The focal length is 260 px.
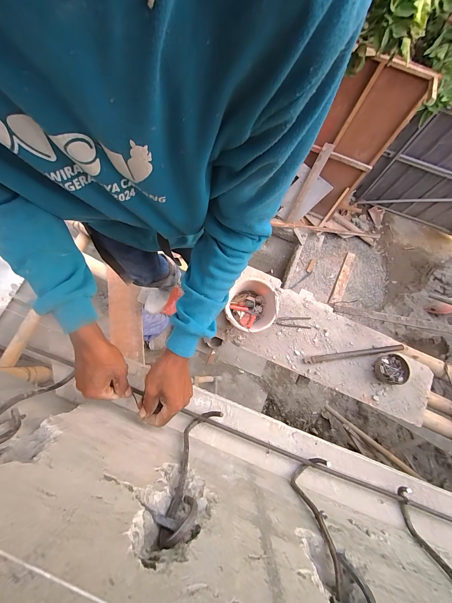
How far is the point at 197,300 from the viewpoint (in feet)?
1.27

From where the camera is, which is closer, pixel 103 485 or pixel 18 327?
pixel 103 485

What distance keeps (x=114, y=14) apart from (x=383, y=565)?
22.53 inches

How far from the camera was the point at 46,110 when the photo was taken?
174mm

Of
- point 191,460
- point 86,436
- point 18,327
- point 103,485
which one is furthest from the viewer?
point 18,327

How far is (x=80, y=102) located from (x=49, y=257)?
0.23 metres

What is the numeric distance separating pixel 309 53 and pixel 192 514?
381mm

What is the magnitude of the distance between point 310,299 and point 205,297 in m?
1.02

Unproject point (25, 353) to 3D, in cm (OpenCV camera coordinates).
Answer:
(-107.5, 27.6, 137.3)

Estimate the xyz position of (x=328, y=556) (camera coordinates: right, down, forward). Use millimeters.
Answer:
(122, 304, 306)

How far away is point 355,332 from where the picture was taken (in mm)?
1270

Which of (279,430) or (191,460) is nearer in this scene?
(191,460)

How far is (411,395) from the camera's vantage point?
3.943ft

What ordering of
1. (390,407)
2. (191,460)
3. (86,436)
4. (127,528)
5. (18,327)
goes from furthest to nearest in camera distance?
(18,327) > (390,407) > (191,460) > (86,436) > (127,528)

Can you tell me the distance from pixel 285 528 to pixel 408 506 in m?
0.30

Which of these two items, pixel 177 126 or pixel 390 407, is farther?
pixel 390 407

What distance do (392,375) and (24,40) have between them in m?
1.44

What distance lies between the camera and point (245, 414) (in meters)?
0.51

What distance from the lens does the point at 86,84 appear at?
6.22 inches

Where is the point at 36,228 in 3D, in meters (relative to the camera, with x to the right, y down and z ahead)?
(-0.237, -0.091, 0.320)

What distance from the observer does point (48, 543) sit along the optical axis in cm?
17.8

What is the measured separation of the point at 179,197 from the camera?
277mm

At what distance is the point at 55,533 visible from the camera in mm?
187
